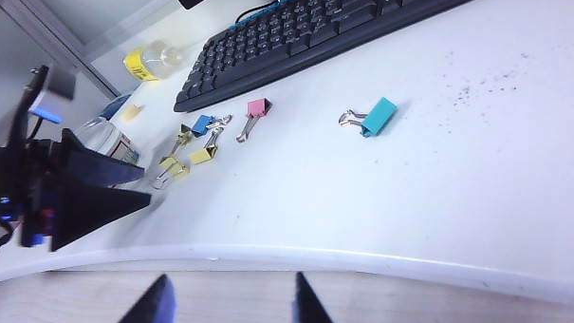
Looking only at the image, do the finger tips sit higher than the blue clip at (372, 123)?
No.
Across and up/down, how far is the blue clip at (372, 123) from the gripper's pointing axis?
It's 6.9 centimetres to the right and 7.4 centimetres down in the gripper's frame.
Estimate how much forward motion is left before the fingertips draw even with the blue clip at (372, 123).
Still 17.6 centimetres.
